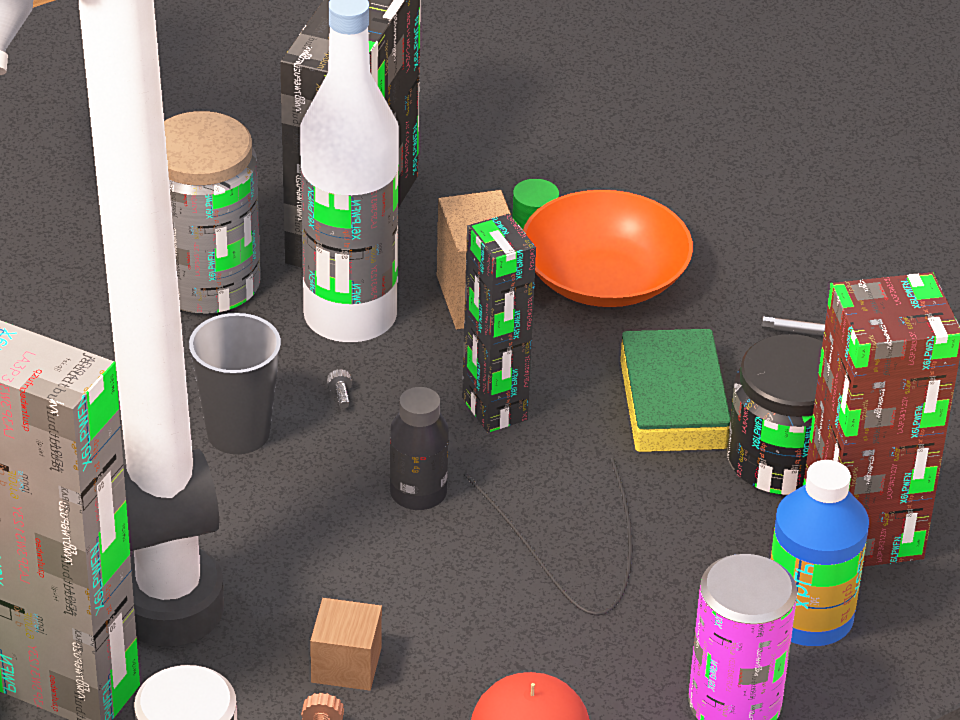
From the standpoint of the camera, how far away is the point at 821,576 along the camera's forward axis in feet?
6.80

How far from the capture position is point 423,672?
6.861 ft

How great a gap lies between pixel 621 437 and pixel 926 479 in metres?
0.26

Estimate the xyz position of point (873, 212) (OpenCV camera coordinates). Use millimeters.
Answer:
(336, -126, 2504)

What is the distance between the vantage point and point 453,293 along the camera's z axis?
2363mm

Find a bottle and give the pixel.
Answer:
[822,552]

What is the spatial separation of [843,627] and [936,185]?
55.6 centimetres

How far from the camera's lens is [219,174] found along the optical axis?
2.29m

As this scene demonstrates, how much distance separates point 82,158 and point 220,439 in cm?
39.6

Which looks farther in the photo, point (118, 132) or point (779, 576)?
point (779, 576)

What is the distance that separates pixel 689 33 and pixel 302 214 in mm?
543

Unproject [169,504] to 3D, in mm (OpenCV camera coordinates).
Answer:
(-215, 100, 2029)

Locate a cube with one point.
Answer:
(346, 644)

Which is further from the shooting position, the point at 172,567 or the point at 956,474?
the point at 956,474

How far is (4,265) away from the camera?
2.42 meters

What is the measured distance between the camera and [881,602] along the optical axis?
2.15 m

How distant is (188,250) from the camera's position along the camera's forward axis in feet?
7.65

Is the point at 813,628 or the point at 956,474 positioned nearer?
the point at 813,628

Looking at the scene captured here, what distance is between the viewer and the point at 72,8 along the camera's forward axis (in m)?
2.70
